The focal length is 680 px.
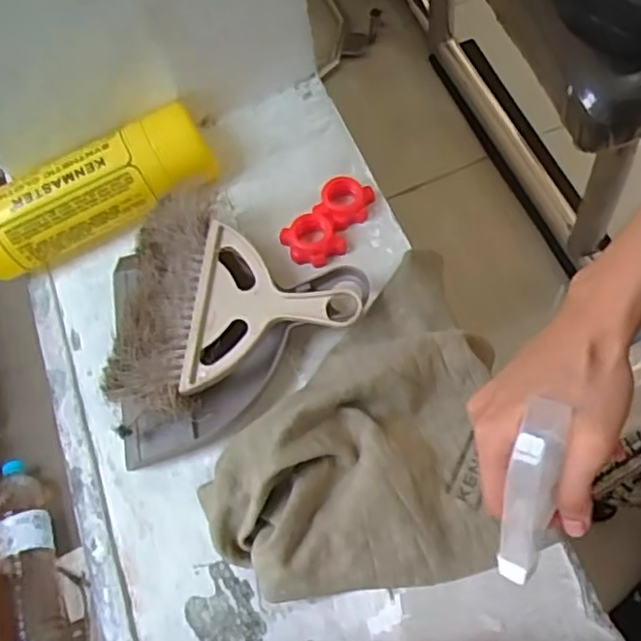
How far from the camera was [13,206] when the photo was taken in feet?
1.720

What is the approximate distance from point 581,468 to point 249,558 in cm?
22.2

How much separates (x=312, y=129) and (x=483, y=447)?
1.118ft

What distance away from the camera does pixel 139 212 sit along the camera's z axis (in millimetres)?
549

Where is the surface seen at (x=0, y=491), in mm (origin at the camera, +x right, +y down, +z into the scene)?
(-489, 261, 1099)

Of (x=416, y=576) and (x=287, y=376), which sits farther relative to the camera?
(x=287, y=376)

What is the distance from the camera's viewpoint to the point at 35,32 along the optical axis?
1.566 feet

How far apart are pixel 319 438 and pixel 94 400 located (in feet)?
0.605

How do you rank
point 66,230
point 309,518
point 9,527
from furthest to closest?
point 9,527, point 66,230, point 309,518

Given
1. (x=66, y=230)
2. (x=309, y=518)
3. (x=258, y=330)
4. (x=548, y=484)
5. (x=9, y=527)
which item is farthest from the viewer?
(x=9, y=527)

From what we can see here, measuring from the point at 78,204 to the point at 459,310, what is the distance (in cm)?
76.1

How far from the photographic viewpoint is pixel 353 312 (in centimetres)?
48.4

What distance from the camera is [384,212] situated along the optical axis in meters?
0.544

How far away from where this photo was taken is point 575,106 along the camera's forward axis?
0.674 metres

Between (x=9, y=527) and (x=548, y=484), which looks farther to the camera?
(x=9, y=527)

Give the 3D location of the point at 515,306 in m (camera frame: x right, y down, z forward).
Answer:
(0.331, -0.023, 1.141)

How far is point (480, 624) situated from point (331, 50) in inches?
47.24

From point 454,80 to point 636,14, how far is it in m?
0.720

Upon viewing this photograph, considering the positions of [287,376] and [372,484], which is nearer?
[372,484]

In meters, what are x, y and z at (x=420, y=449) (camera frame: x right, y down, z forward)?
(0.068, 0.087, 0.462)

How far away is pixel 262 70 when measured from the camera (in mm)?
582

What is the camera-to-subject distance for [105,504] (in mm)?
480

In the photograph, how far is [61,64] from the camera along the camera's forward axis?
0.502 meters
